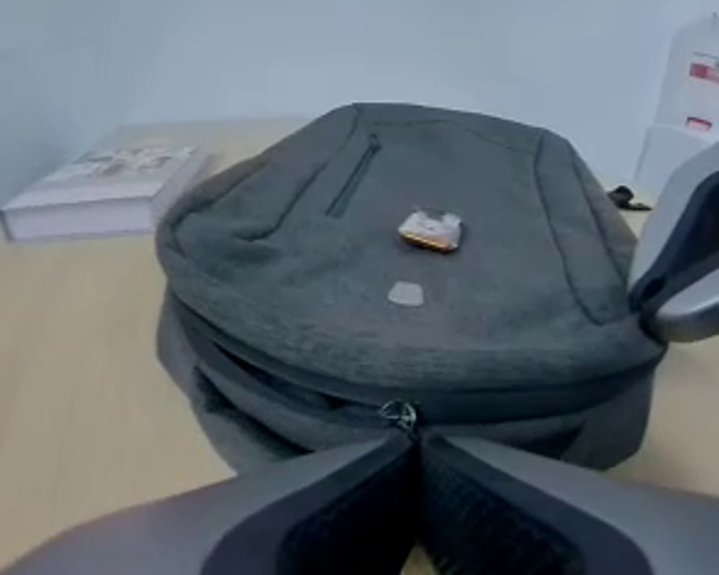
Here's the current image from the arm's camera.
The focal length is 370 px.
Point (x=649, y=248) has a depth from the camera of 5.3 in.
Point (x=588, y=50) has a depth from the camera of 34.9 in.
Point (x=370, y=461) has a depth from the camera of 3.6 in.
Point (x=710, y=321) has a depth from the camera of 4.1 in.
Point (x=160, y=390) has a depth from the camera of 7.0 in.
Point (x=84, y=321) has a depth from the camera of 8.5 in.
